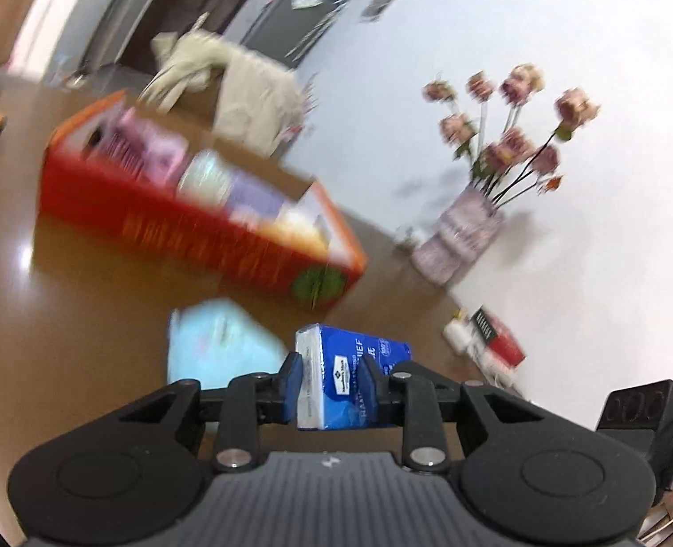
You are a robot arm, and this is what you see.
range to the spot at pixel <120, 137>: 28.5 centimetres
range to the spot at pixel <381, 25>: 159.9 centimetres
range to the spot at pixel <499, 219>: 69.5 centimetres
